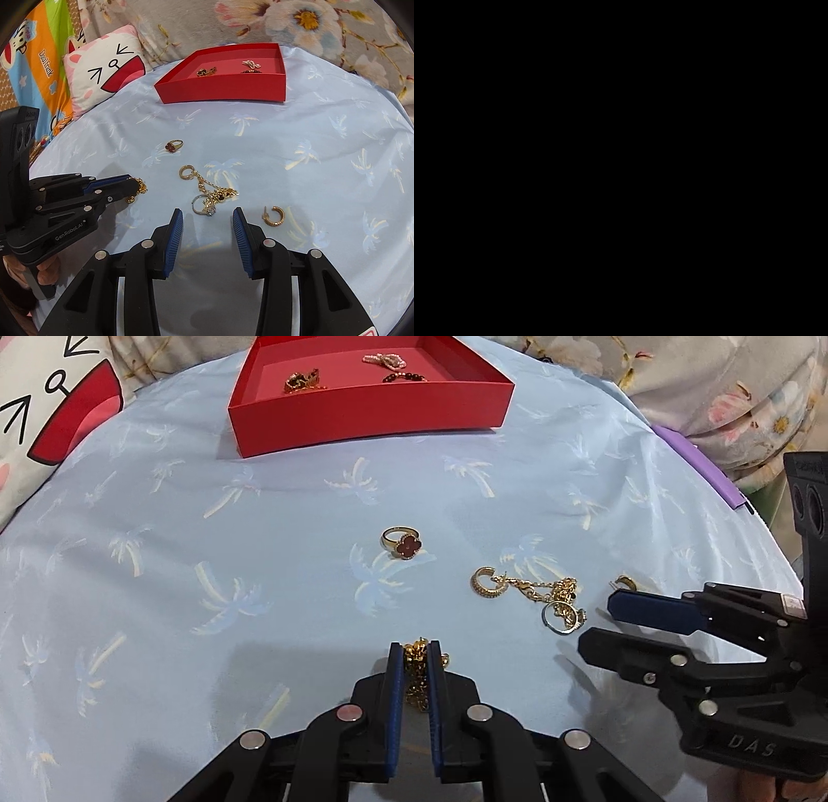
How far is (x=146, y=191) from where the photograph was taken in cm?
16.5

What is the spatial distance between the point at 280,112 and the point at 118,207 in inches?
10.03

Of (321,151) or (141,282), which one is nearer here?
(141,282)

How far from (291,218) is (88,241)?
210 mm

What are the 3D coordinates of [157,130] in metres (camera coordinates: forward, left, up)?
(0.244, 0.078, 0.060)

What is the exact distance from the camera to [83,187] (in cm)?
12.8

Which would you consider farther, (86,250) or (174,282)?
(86,250)

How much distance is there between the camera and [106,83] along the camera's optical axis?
44.7cm

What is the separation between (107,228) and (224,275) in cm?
12.9

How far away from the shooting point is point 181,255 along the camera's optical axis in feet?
0.378

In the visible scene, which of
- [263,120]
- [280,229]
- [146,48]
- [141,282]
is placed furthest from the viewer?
[146,48]

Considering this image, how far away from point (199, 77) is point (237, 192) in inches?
7.86

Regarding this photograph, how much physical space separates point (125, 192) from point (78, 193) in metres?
0.057

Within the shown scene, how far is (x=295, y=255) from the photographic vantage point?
0.069 metres

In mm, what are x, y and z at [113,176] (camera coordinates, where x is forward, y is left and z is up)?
(193, 128, -10)

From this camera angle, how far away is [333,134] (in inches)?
6.74

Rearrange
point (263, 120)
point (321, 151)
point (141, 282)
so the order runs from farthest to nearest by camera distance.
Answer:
point (263, 120) > point (321, 151) > point (141, 282)

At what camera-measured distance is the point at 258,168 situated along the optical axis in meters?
0.159

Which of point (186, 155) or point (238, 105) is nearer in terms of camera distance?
point (186, 155)

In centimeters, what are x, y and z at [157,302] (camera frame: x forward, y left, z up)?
(8.9, 3.9, -10.5)

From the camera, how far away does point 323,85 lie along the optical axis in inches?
9.28

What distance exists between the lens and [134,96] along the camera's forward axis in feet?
1.318

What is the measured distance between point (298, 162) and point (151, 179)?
165mm
